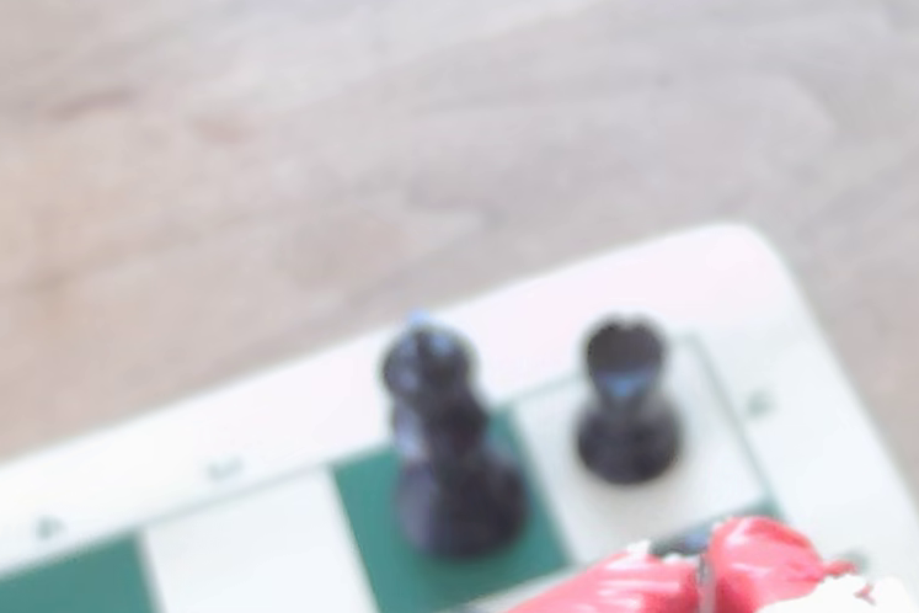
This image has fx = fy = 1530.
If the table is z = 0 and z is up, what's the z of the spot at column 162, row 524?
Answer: About 0.000m.
